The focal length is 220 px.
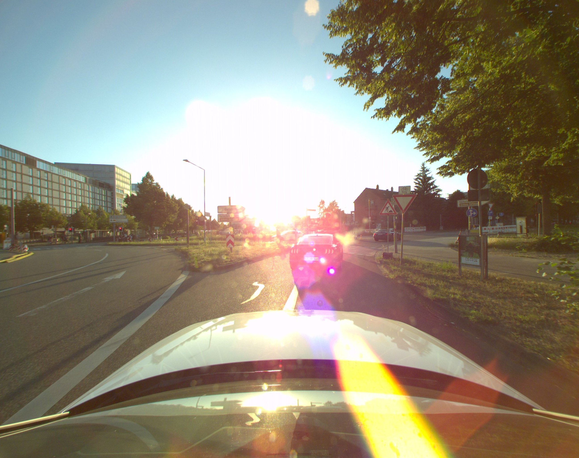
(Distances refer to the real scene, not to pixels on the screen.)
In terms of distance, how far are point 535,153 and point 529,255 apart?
319 inches

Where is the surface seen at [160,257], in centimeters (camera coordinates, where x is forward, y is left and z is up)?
(1417, 869, -196)

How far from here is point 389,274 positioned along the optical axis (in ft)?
22.9

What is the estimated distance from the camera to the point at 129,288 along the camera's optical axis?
616 cm

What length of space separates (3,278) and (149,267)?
449 cm

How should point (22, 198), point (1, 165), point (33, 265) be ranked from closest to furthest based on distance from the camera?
point (33, 265), point (1, 165), point (22, 198)

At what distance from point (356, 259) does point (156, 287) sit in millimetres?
8629

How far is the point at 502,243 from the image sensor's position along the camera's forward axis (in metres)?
13.3

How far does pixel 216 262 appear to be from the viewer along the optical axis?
9720 millimetres

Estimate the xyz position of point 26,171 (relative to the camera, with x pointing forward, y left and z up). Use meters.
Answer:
(72.24, 88.91, 18.42)

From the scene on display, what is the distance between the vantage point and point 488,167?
5821 millimetres

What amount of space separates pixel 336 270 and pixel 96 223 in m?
90.2

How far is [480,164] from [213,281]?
844 centimetres

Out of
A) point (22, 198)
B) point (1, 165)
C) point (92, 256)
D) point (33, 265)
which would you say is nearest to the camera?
point (33, 265)

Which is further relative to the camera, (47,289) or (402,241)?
(402,241)

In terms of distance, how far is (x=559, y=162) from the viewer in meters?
5.96

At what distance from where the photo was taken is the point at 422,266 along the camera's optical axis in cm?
825

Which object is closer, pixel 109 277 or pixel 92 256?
pixel 109 277

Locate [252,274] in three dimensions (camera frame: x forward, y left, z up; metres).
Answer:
(8.00, 1.50, -1.71)

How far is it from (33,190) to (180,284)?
362 feet

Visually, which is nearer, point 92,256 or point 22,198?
point 92,256

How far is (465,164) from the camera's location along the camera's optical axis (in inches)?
226

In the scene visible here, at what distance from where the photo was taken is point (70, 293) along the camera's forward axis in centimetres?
568
